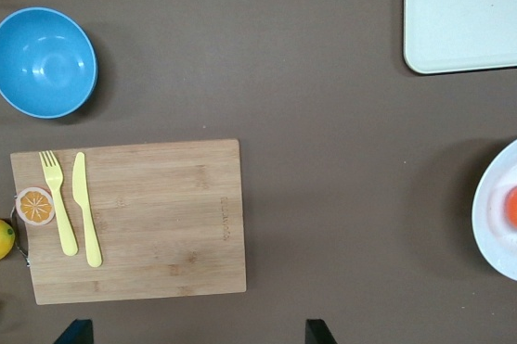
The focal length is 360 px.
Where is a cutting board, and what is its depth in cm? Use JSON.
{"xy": [167, 200], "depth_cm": 53.3}
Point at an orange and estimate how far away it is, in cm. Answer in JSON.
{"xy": [35, 208], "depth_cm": 52.6}
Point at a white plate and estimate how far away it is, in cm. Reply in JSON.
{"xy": [495, 234], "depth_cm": 56.4}
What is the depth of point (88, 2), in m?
0.493
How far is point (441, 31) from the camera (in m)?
0.508
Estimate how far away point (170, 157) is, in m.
0.522
